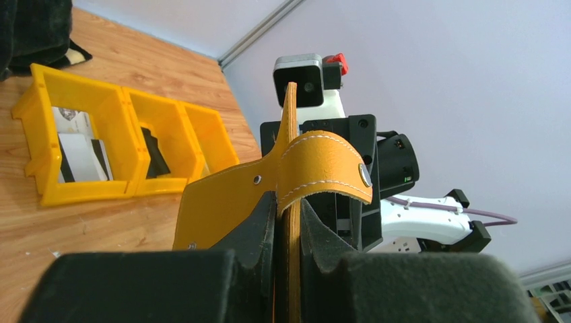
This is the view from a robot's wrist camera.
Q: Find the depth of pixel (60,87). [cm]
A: Somewhere near 41.4 centimetres.
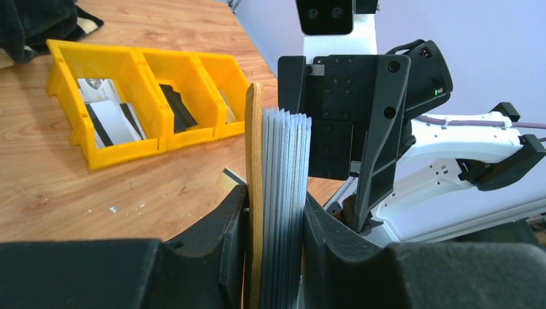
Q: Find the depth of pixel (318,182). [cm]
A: Somewhere near 77.9 centimetres.
